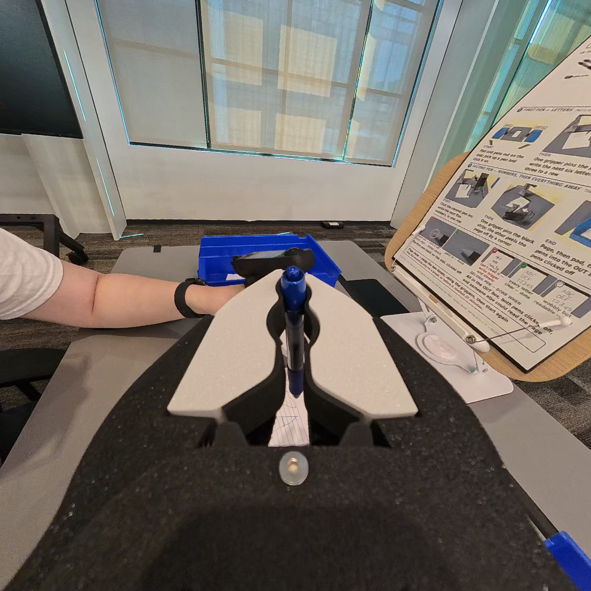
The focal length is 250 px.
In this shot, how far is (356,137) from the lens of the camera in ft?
9.603

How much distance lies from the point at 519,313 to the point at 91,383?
596mm

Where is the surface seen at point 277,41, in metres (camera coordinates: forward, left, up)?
(2.255, 0.167, 2.311)

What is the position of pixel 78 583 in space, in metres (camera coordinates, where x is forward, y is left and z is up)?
(0.036, 0.031, -0.042)

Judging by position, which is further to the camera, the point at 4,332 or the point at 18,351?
the point at 4,332

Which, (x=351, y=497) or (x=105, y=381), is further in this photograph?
(x=105, y=381)

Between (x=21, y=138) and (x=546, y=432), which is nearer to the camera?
(x=546, y=432)

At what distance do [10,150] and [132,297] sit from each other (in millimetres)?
2935

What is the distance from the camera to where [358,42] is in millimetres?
2447

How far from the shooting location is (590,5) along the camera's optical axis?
111.37 inches

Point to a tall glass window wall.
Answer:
[271,80]

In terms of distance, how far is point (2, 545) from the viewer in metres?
0.233

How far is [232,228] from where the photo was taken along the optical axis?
9.484 feet

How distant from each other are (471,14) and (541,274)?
3.659m

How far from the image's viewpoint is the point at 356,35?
7.906 ft

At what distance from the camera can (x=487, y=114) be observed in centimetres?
324.9

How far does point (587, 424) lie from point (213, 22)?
3698mm

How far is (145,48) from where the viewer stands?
2.026 metres
